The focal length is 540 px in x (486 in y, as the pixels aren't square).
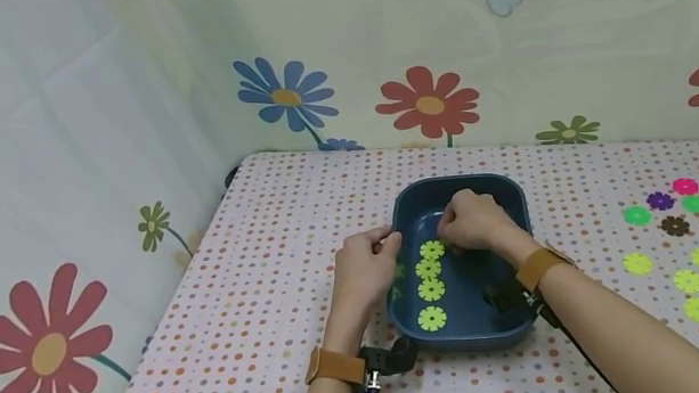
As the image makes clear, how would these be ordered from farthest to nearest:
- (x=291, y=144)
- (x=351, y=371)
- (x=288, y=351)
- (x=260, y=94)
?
(x=291, y=144) → (x=260, y=94) → (x=288, y=351) → (x=351, y=371)

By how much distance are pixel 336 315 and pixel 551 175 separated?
39.3 centimetres

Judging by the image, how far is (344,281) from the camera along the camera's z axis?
57.8cm

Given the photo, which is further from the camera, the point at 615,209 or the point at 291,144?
the point at 291,144

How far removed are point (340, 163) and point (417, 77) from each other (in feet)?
0.741

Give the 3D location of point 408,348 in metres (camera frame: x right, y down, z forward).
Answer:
(0.062, 0.170, 0.568)

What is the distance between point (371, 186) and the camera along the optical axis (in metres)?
0.827

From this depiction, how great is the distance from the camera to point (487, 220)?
0.566m

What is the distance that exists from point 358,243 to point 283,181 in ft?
1.021

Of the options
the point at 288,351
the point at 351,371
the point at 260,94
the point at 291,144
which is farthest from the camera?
the point at 291,144

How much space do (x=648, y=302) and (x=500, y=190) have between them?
0.741 feet

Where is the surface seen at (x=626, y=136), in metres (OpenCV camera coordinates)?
(0.407, -0.097, 0.746)

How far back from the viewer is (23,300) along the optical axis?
0.574 m

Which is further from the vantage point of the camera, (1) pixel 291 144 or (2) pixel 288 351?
(1) pixel 291 144

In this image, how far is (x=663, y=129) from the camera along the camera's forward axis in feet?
2.354

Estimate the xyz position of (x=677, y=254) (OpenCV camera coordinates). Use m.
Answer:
(0.393, 0.079, 0.614)

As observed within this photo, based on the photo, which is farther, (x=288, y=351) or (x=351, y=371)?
(x=288, y=351)

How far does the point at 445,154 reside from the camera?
32.91 inches

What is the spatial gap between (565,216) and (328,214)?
335 mm

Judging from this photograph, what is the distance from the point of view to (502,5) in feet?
1.967

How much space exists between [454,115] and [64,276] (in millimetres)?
523

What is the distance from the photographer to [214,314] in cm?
74.1

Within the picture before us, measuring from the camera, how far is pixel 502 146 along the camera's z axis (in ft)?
2.683
